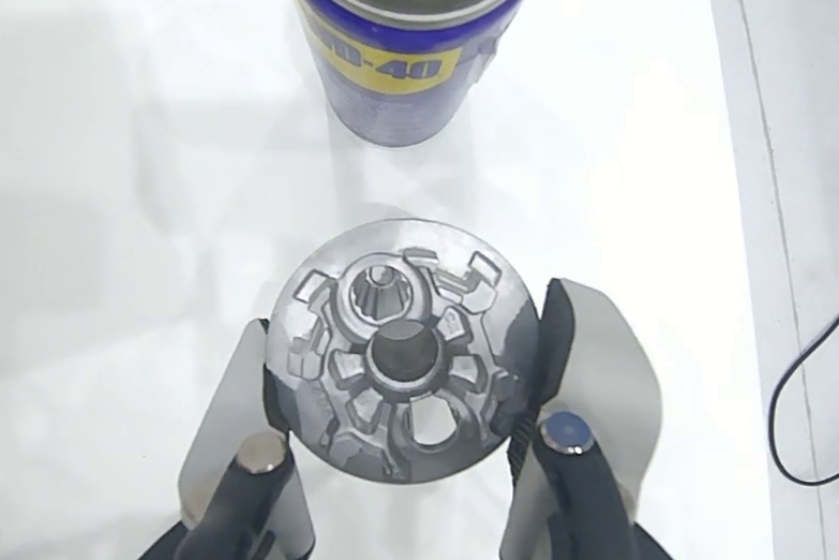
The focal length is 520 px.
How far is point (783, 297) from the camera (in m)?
0.79
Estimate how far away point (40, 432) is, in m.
0.17
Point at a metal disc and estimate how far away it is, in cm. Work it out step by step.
Location: (402, 354)
Edges: (268, 350), (536, 350)
Apparent size = 536 - 268 = 268 px
Actual size ≈ 5.5 cm
Distance = focal length · actual size / apparent size = 520 · 5.5 / 268 = 10.7 cm
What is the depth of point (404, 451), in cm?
10.4
